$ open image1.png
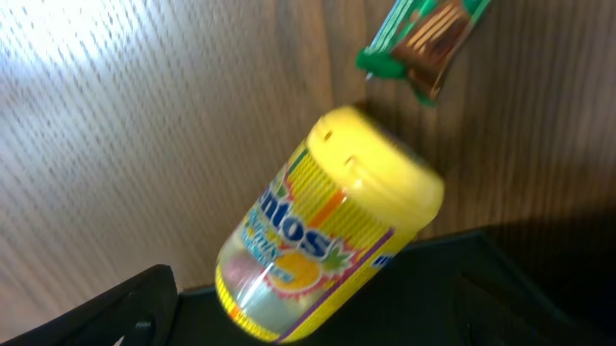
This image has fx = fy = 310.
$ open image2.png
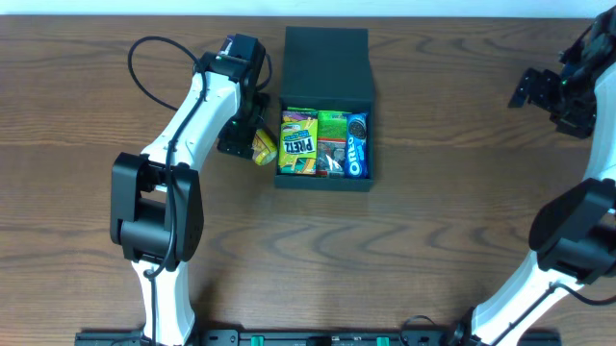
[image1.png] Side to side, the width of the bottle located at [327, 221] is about 2.1 inches.
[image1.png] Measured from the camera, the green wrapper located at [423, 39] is 4.4 inches away.
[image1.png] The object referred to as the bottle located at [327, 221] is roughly 3.7 inches long.
